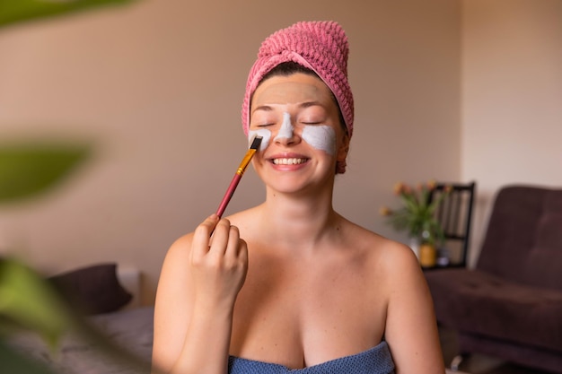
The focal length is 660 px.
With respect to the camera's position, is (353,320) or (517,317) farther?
(517,317)

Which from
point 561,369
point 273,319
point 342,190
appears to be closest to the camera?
point 273,319

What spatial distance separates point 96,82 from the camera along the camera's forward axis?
301cm

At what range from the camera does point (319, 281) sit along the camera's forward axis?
1.21 m

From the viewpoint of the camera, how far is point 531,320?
3113 millimetres

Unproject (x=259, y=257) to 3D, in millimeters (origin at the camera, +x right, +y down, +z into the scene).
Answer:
(-40, 130, 1220)

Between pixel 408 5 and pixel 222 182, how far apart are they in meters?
1.89

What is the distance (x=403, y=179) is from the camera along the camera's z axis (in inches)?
174

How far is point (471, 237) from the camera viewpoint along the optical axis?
15.7 ft

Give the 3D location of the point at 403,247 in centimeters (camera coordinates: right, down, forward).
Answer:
(24, 12, 130)

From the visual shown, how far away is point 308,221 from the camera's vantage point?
4.00ft

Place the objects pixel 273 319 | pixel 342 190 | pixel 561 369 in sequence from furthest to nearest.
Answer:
pixel 342 190, pixel 561 369, pixel 273 319

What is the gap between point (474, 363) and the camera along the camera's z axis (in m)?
3.61

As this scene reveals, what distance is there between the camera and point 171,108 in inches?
128

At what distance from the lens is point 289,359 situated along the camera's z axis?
113 centimetres

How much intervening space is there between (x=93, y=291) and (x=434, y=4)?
313 centimetres

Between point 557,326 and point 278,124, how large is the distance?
7.61ft

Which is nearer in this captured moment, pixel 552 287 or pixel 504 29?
pixel 552 287

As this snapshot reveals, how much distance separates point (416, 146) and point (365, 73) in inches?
26.8

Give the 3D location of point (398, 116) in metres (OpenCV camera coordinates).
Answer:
(0.76, -0.46, 4.32)

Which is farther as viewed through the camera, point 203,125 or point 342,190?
point 342,190

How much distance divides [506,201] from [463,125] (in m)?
0.99

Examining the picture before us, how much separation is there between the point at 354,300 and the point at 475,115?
151 inches
